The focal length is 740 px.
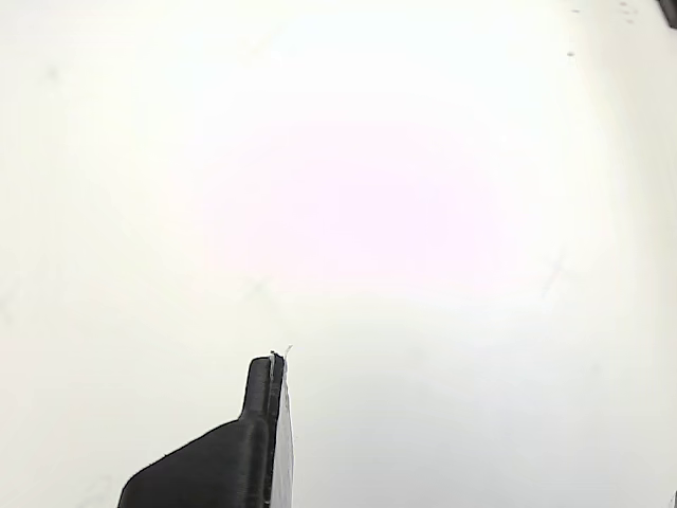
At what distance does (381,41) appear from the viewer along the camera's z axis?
0.29m

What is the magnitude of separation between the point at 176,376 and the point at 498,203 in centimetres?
12.8

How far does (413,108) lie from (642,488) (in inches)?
6.52

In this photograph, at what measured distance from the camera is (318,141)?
0.893 ft

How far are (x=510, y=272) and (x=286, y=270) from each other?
0.253ft

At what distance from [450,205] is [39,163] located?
169 millimetres

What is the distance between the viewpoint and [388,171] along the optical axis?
0.27 metres

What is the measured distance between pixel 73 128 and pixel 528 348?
0.20 meters

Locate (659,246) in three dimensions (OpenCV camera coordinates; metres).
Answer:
(0.111, -0.004, 0.248)

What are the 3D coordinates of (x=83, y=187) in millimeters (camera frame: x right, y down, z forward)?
(-109, -27, 270)

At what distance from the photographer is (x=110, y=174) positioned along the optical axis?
27.2 cm

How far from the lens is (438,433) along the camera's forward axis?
22.6cm

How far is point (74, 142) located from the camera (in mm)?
280

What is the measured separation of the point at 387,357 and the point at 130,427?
0.09 m

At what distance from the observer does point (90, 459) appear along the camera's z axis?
0.23 meters

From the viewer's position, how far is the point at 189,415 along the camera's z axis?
0.23 m

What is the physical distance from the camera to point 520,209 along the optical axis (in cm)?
25.7

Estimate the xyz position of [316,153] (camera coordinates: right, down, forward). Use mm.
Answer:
(-15, -38, 270)
